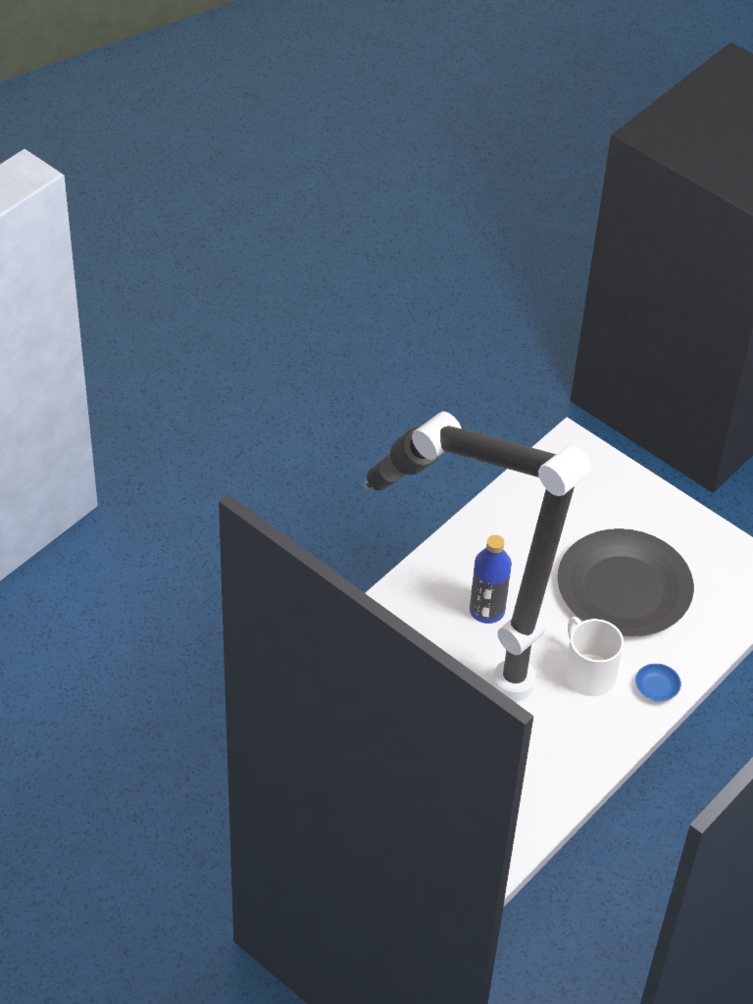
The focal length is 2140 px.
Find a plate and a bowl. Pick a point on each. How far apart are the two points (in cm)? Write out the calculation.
Plate: pixel (626, 580), depth ≈ 384.1 cm
Bowl: pixel (658, 681), depth ≈ 370.1 cm
Offset in the image plane ≈ 17.4 cm
Depth offset = 384.1 - 370.1 = 14.0 cm
Straight-line distance = √(offset in the image plane² + depth offset²) = √(17.4² + 14.0²) = 22.3 cm
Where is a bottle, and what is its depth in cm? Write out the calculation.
Location: (490, 581)
Opposite edges: (472, 576), (509, 581)
Apparent size = √((509 - 472)² + (581 - 576)²) = 37 px
True size ≈ 6.4 cm
Distance = focal length · true size / apparent size = 2140 · 6.4 / 37 = 370.2 cm
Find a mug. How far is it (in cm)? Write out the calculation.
Location: (592, 656)
Opposite edges: (591, 696), (596, 619)
Apparent size = √((596 - 591)² + (696 - 619)²) = 77 px
True size ≈ 13.1 cm
Distance = focal length · true size / apparent size = 2140 · 13.1 / 77 = 364.1 cm
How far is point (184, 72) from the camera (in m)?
6.008
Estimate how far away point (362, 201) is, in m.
5.688
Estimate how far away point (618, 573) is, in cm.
385.2
